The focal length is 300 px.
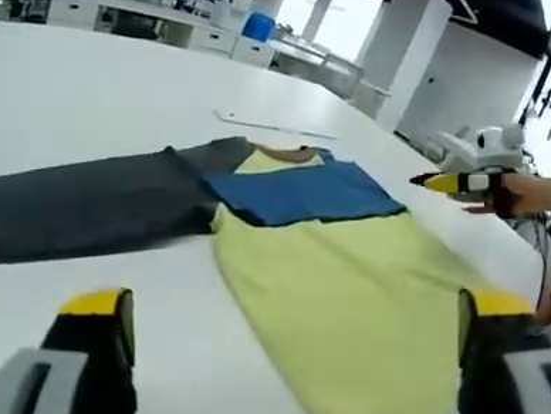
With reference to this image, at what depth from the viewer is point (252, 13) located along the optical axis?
90.65 inches

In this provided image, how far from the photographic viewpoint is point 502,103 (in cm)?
365.5

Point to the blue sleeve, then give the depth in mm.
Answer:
(308,194), 395 mm

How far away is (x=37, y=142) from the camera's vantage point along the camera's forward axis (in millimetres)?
257

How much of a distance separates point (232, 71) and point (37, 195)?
793mm

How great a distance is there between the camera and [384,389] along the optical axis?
194 millimetres

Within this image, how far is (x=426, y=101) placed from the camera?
4688 mm

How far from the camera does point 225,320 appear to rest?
0.683ft

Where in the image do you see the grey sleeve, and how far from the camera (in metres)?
[53, 211], 0.207 metres

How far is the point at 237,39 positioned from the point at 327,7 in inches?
177.38

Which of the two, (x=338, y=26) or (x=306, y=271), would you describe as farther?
(x=338, y=26)

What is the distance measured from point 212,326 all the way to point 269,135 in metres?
0.399

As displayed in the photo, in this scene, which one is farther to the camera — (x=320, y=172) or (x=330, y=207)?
(x=320, y=172)

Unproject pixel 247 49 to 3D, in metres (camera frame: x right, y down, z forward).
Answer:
(-0.256, -1.347, 2.322)

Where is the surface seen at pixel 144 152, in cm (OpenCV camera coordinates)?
(-16.1, -6.1, 33.6)

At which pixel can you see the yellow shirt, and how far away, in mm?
[372,317], 258 mm

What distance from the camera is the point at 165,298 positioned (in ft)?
0.665

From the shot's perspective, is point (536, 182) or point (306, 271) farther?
point (536, 182)

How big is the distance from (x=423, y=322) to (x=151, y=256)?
270 mm

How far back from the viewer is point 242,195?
330 millimetres
